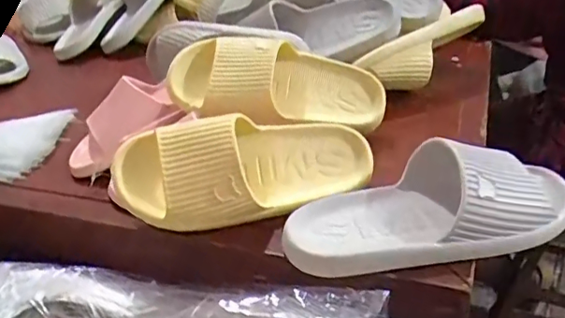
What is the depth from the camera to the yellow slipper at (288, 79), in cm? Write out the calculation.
Edges: (167, 72), (385, 95)
Physical size across the line of sight ≈ 24.8 cm
Size in the image = √((385 - 167)² + (95 - 72)²) = 219 px
Focal length ≈ 540 px
Depth = focal length × physical size / size in the image = 540 × 24.8 / 219 = 61.2 cm
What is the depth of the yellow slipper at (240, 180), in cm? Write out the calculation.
Edges: (108, 192), (369, 144)
Physical size across the line of sight ≈ 25.1 cm
Size in the image = √((369 - 108)² + (192 - 144)²) = 265 px
Depth = focal length × physical size / size in the image = 540 × 25.1 / 265 = 51.1 cm
